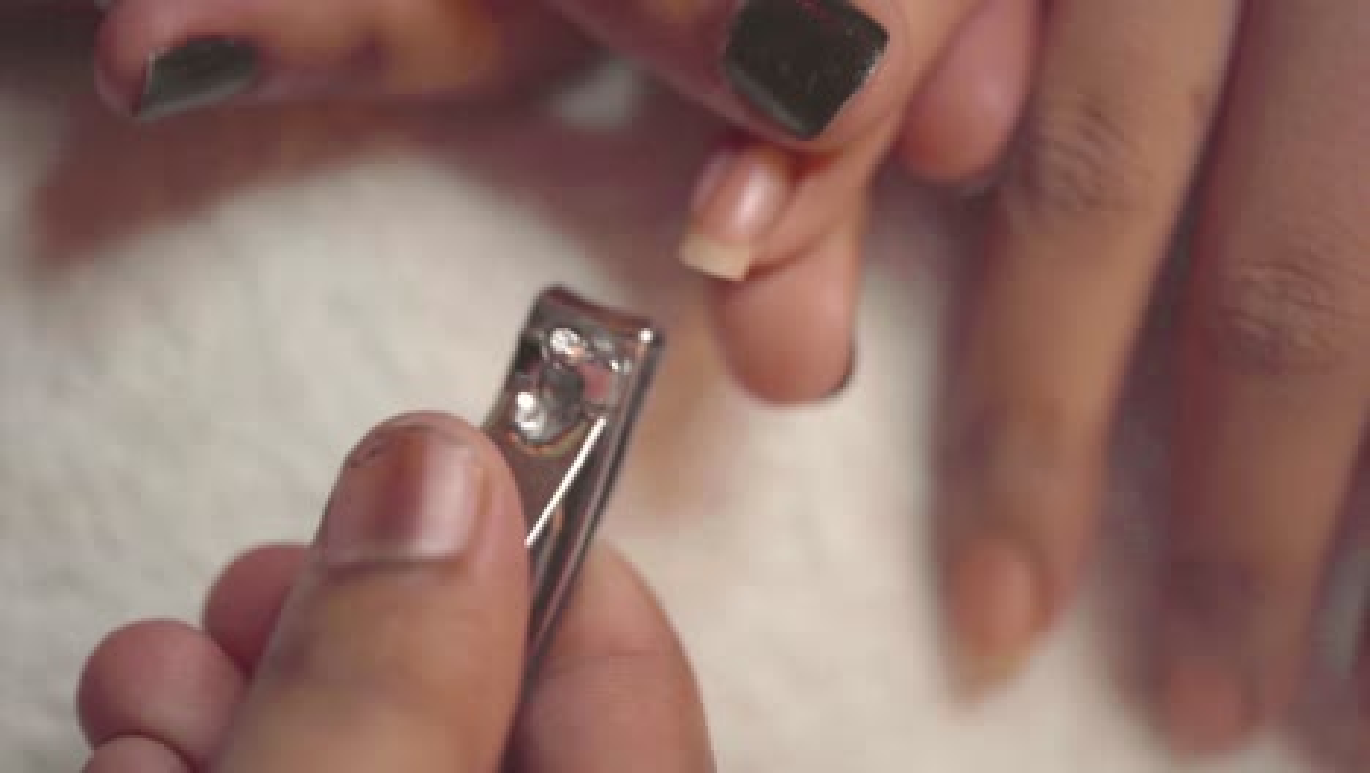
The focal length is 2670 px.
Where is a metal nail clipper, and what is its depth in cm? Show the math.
Pixel: (569, 431)
Opposite edges: (534, 663), (589, 303)
Apparent span = √((589 − 534)² + (663 − 303)²) = 364 px
Actual span ≈ 3.3 cm
Distance = focal length × actual span / apparent span = 2670 × 3.3 / 364 = 24.2 cm
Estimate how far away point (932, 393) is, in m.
0.287
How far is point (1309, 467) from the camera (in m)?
0.270
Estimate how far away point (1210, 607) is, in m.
0.278
